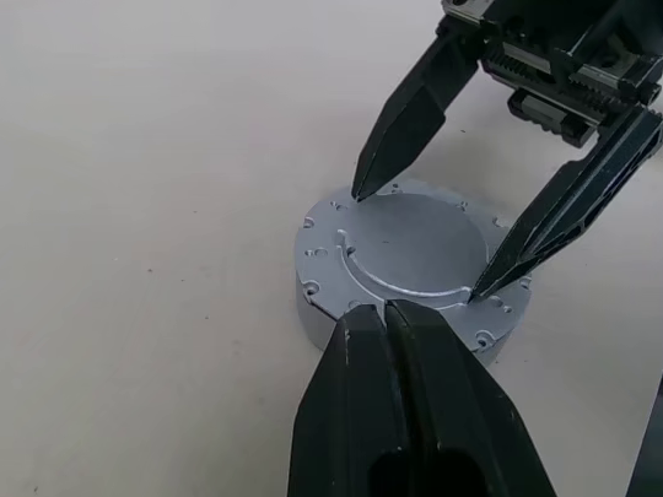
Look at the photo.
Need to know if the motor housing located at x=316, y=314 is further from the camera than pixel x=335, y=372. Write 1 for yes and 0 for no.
1
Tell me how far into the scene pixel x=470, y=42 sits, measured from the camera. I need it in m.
Its depth is about 0.187 metres.
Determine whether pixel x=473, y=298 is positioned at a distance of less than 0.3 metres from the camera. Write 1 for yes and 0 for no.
1
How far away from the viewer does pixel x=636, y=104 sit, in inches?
I'd say 5.6 inches.
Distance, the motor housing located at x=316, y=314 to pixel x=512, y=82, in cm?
The distance is about 11.7 centimetres.
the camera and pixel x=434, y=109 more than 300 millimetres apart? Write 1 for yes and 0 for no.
0
